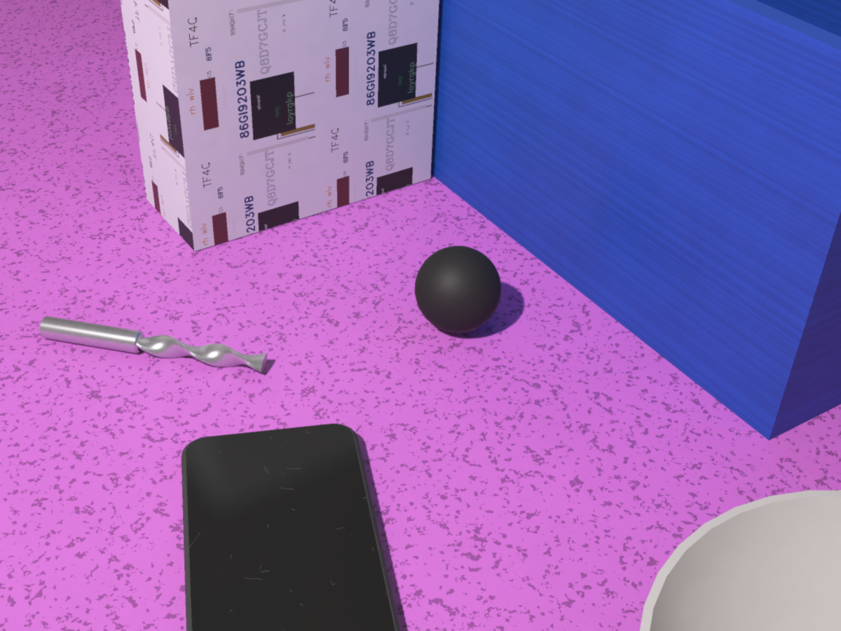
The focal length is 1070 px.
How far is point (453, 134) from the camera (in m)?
0.604
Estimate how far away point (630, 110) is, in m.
0.474
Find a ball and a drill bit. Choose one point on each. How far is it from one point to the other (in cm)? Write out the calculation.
Ball: at (457, 289), depth ≈ 48.9 cm
Drill bit: at (144, 343), depth ≈ 48.8 cm
Gap across the image ≈ 14.5 cm
Depth gap = 48.9 - 48.8 = 0.1 cm
Distance = √(gap across the image² + depth gap²) = √(14.5² + 0.1²) = 14.5 cm
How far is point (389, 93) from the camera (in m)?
0.583
